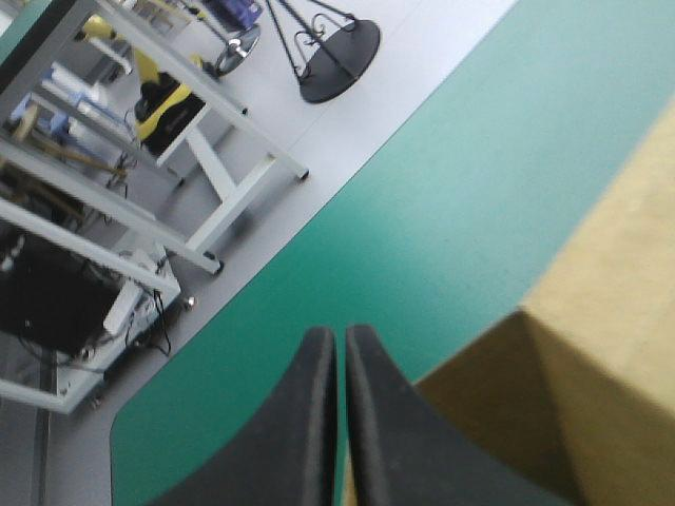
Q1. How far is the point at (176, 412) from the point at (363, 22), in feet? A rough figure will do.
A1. 7

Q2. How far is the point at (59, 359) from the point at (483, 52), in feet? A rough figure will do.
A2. 7

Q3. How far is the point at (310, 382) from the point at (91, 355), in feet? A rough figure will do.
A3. 7

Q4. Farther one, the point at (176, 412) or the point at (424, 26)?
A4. point at (424, 26)

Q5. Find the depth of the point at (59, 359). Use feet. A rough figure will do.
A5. 7

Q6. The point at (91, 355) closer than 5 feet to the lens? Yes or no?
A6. No

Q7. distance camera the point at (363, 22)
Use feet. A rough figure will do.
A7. 7

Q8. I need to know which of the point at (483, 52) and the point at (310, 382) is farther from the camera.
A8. point at (483, 52)

